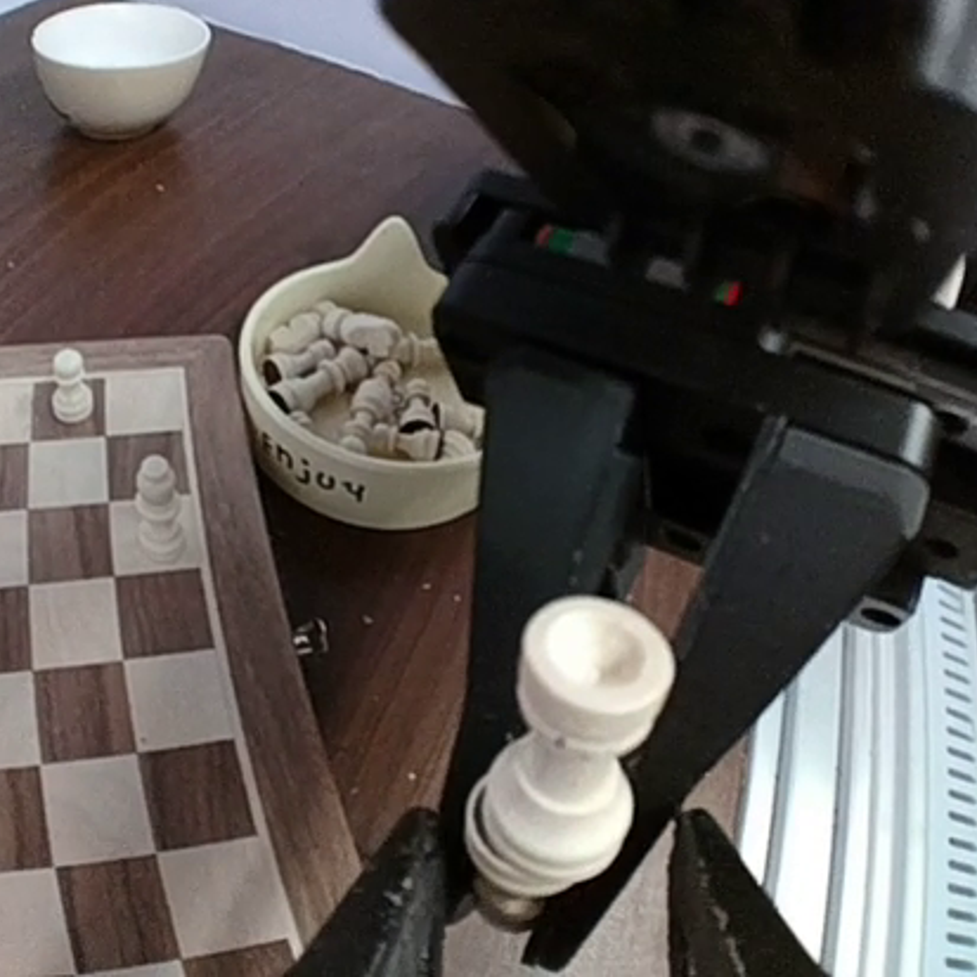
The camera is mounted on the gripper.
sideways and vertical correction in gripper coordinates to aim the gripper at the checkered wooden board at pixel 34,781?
Left by 14.8 centimeters / down by 7.6 centimeters.
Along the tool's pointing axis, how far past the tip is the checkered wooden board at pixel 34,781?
5.7 centimeters.
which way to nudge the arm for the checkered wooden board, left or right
Left.
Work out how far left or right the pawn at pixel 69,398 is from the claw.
Left by 18.1 centimeters.
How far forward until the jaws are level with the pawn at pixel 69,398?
17.5 centimeters.
